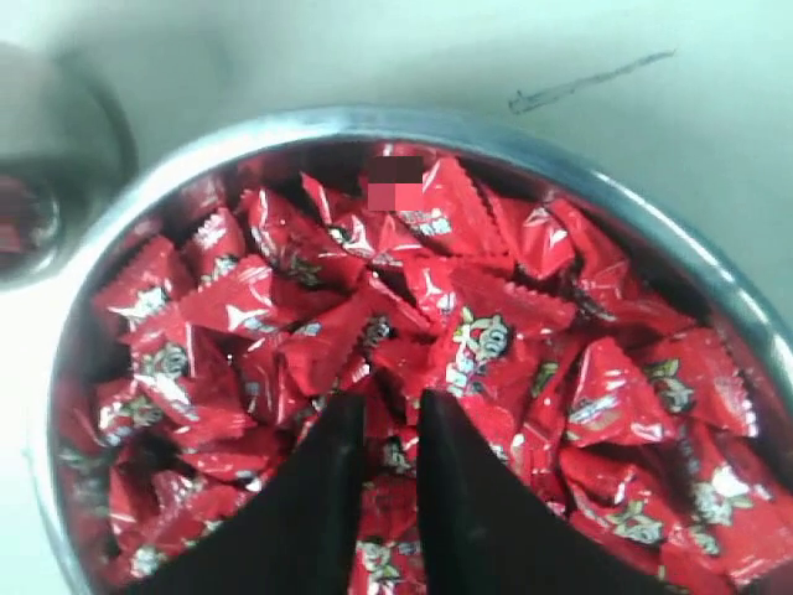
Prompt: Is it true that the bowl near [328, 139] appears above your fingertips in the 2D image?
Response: Yes.

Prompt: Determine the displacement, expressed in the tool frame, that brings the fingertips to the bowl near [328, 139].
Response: Shift 15 mm left, 50 mm up and 48 mm forward.

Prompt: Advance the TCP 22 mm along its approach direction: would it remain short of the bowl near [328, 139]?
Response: yes

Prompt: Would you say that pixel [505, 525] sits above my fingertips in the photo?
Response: No.

